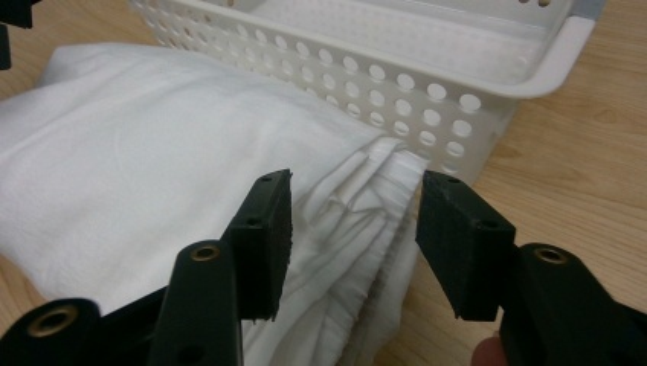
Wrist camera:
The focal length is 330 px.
### Say the depth of the basket near (428, 69). Report lengths in millimeters. Answer in JSON.
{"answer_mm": 139}

### Say the depth of the surface at (63, 40). Report lengths in millimeters. Answer in JSON.
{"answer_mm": 359}

### Say the depth of the surface at (447, 153). Report lengths in millimeters. Answer in JSON.
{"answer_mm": 171}

### Say the depth of the surface at (103, 267). Report lengths in millimeters. Answer in JSON.
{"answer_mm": 124}

### Say the depth of the surface at (185, 223). Report lengths in millimeters. Answer in JSON.
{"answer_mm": 130}

### Say the depth of the surface at (193, 139). Report lengths in millimeters. Answer in JSON.
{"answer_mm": 157}

